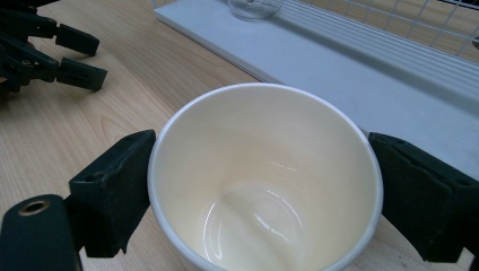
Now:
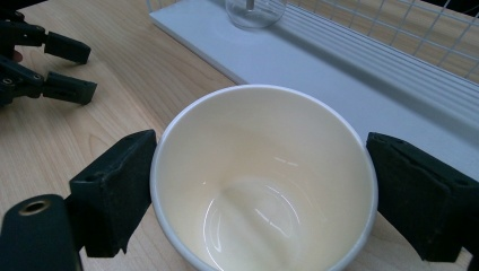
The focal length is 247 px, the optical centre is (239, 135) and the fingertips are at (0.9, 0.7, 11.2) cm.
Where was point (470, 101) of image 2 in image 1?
[463, 73]
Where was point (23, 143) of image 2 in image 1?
[37, 127]
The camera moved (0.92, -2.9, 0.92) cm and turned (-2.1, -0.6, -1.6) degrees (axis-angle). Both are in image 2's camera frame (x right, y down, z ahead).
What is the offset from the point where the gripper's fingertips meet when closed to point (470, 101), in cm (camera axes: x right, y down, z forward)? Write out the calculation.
In image 1: (463, 73)
Lens distortion: small
With the camera's turn undone = (463, 73) rotated by (2.1, 0.6, 1.6) degrees = (472, 69)
Disparity in y = 69 - 101 = -32 px
Pixels from centre = 69 - 135 = -66 px
Depth = (focal length * move down - pixels from centre * move ahead) / disparity = (247 * (-2.9) - (-66) * 0.92) / (-32) = (-716.3 - (-60.72)) / (-32) = -655.58 / (-32) = 20.5 cm
Right of the camera ≈ 19.4 cm
Down from the camera ≈ -2.9 cm
From the fingertips = (right, down, depth) - fingertips = (19.4, -2.9, 20.5) - (0.9, 0.7, 11.2) = (18.5, -3.6, 9.3) cm
Between the fingers? no
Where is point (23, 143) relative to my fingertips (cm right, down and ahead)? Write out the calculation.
In image 1: (37, 127)
Lens distortion: small
With the camera's turn undone = (37, 127) rotated by (2.1, 0.6, 1.6) degrees = (41, 112)
Disparity in y = 112 - 143 = -31 px
Pixels from centre = 112 - 135 = -23 px
Depth = (focal length * move down - pixels from centre * move ahead) / disparity = (247 * (-2.9) - (-23) * 0.92) / (-31) = (-716.3 - (-21.16)) / (-31) = -695.14 / (-31) = 22.4 cm
Right of the camera ≈ -19.8 cm
Down from the camera ≈ 0.8 cm
From the fingertips = (right, down, depth) - fingertips = (-19.8, 0.8, 22.4) - (0.9, 0.7, 11.2) = (-20.7, 0.1, 11.2) cm
Between the fingers? no
